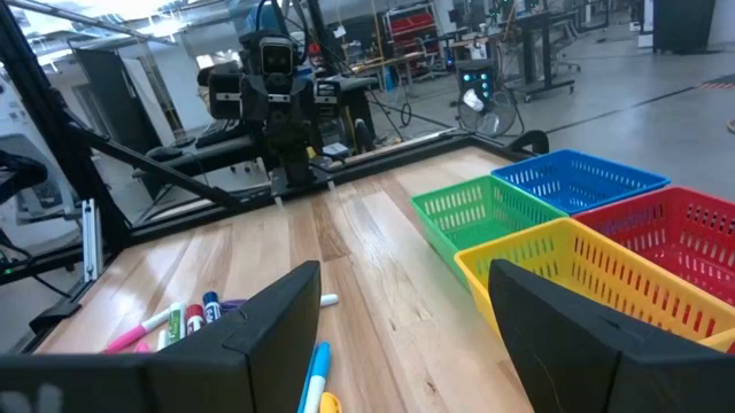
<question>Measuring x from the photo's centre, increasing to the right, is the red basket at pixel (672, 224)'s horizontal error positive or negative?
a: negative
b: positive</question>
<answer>b</answer>
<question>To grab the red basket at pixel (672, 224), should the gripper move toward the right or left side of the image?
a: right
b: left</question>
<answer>a</answer>
